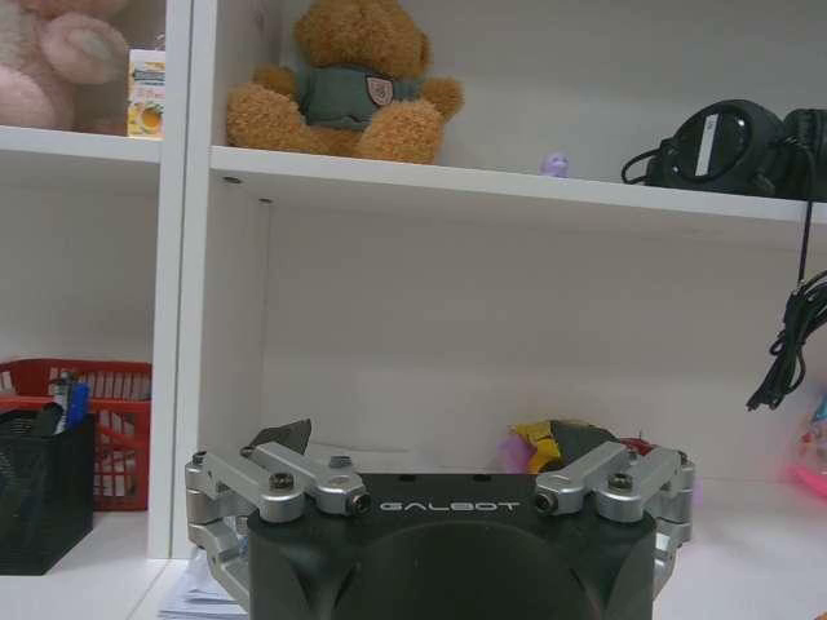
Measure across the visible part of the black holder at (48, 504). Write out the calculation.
True size ≈ 13.4 cm
Opposite edges: (48, 403), (48, 571)
Apparent size = 571 - 403 = 168 px
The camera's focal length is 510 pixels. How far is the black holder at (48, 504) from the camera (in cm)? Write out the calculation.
Depth = focal length × true size / apparent size = 510 × 13.4 / 168 = 40.7 cm
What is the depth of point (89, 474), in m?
0.440
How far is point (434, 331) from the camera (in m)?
0.661
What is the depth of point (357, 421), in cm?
66.5
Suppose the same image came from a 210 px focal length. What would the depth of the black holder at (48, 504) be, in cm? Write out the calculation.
Depth = focal length × true size / apparent size = 210 × 13.4 / 168 = 16.8 cm
